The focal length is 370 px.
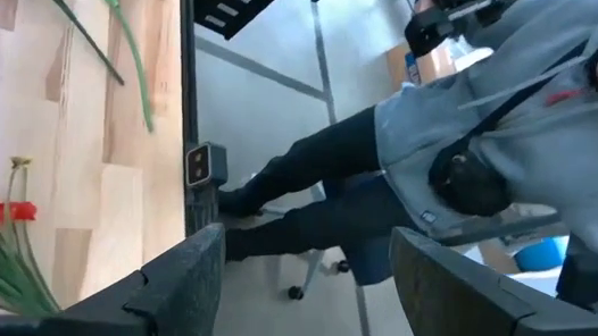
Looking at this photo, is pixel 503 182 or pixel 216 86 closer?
pixel 503 182

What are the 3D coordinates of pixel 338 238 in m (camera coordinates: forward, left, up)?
(0.948, -0.099, -0.183)

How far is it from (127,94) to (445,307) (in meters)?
0.42

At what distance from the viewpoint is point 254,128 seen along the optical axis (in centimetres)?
179.4

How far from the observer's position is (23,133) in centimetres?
32.5

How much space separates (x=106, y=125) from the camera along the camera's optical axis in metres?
0.39

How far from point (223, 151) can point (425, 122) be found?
0.49 metres

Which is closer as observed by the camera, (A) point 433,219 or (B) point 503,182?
(B) point 503,182

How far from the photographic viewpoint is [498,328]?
2.56 inches

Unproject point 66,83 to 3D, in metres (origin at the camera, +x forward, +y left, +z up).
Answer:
(0.368, 0.240, 0.087)

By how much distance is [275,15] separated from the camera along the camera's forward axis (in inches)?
88.75

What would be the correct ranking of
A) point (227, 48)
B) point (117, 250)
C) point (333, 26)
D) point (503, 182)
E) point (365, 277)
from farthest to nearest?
point (333, 26) > point (227, 48) > point (365, 277) > point (503, 182) > point (117, 250)

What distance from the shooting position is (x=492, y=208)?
0.70 m

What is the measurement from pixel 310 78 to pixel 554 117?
183.2cm

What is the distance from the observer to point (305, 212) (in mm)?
1008

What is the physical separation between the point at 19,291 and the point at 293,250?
0.81m

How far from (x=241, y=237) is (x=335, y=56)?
181.7 cm

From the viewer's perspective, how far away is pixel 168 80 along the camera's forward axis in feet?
1.52

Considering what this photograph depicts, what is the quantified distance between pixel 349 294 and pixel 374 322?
255 millimetres

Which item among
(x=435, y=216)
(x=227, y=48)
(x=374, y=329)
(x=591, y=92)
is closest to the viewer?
(x=591, y=92)

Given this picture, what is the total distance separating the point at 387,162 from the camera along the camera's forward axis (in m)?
0.83

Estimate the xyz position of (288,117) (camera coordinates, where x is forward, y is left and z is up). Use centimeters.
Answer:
(202.4, 6.2, 27.5)

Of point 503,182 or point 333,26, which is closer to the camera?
point 503,182
